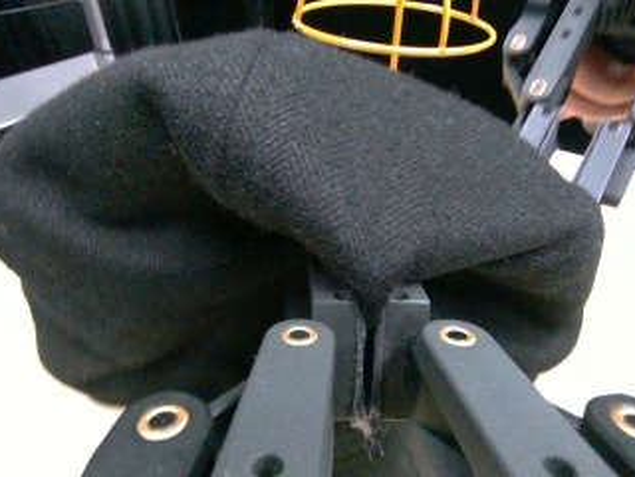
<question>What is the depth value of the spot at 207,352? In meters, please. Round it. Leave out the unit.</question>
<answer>0.14</answer>
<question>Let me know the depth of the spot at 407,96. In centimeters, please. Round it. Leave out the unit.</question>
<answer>10</answer>
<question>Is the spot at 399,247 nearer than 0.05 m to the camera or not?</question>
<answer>No.</answer>
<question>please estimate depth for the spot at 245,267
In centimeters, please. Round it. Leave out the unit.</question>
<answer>11</answer>
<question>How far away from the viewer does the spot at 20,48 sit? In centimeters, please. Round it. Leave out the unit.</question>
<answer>165</answer>
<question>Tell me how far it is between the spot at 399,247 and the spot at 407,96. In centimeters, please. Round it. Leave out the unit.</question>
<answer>4</answer>
